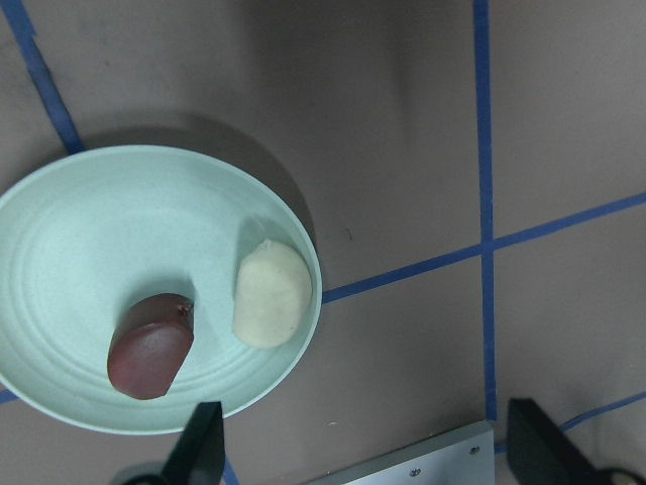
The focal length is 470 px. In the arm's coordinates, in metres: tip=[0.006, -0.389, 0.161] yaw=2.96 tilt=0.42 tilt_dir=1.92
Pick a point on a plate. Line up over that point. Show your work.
Plate: at (108, 227)
Where the gripper would land: (295, 240)
Error right in the image ≈ -0.105 m
Error up in the image ≈ 0.013 m
Image right, in the arm's axes = (cos(yaw), sin(yaw)) = (cos(2.96), sin(2.96)) = (-0.984, 0.181)
Image up, in the arm's axes = (-sin(yaw), cos(yaw)) = (-0.181, -0.984)
Move = error right × image right + error up × image up = -0.105 × (-0.984, 0.181) + 0.013 × (-0.181, -0.984) = (0.101, -0.032) m
Goal = tip + move = (0.006, -0.389) + (0.101, -0.032) = (0.107, -0.421) m
Length of the move = √(0.101² + (-0.032)²) = 0.106 m
Lined up to begin with (within 0.02 m)? 0.106 ≥ 0.02, so no
